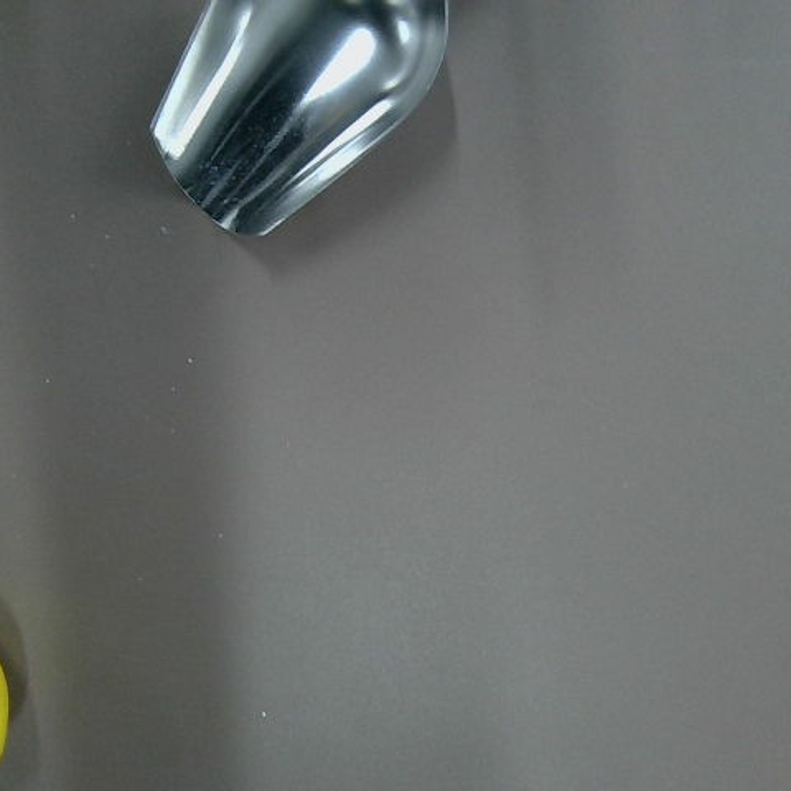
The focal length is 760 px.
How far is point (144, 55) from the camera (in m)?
0.353
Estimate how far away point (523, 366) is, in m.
0.361
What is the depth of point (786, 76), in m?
0.345
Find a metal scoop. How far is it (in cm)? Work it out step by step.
Pixel: (289, 89)
Endpoints: (155, 117), (406, 117)
Apparent span = 406 - 155 = 251 px
True span: about 11.1 cm
Distance from the camera = focal length * true span / apparent span = 760 * 11.1 / 251 = 33.6 cm
